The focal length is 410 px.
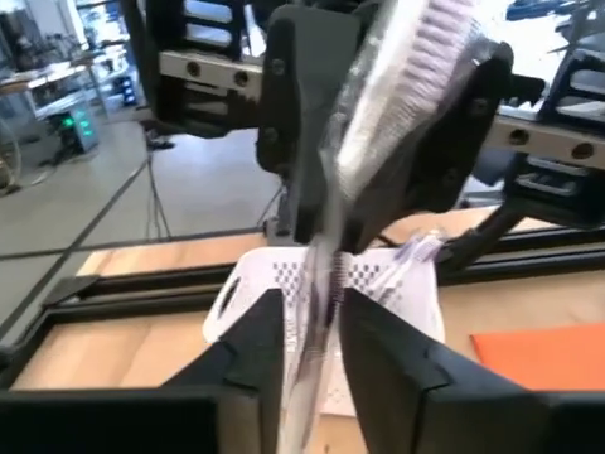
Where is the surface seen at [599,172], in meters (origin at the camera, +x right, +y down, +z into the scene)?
(0.107, -0.020, 0.155)

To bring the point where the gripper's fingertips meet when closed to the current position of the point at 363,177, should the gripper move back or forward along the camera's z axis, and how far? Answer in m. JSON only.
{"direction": "back", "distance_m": 0.017}

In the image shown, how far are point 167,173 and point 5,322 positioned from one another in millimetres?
1853

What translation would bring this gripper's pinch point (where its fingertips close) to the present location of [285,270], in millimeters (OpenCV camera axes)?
(-21, 28, 341)

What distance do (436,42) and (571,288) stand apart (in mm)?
469

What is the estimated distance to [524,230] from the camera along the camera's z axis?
0.534 metres

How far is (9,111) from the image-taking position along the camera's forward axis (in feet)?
12.434

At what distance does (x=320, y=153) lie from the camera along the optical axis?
99 millimetres

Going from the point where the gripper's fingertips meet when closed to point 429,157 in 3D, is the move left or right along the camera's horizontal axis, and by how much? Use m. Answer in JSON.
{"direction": "right", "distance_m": 0.041}

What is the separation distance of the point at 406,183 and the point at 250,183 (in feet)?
9.771

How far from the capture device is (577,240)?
1.706 ft

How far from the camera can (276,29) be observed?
13.2 centimetres

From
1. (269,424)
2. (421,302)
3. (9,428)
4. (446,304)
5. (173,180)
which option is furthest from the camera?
(173,180)

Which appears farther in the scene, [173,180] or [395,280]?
[173,180]

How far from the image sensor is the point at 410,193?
0.462 feet

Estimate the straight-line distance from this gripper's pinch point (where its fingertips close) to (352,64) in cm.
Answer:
7.2

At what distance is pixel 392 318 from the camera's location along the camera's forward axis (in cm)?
8.6

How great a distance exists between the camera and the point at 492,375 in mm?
64

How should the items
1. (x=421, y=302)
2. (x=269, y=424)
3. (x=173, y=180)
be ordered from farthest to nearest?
(x=173, y=180), (x=421, y=302), (x=269, y=424)

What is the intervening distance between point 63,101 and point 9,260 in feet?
8.009

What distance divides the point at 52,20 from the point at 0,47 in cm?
66.7

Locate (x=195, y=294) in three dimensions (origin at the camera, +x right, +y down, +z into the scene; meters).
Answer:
(-0.133, 0.084, 0.498)

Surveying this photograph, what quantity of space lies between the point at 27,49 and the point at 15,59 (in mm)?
180

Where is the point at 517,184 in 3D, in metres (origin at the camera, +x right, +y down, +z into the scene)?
(0.082, -0.016, 0.164)

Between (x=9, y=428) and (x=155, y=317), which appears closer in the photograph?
(x=9, y=428)

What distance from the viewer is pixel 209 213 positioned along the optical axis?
2.675m

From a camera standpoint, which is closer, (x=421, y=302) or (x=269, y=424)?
(x=269, y=424)
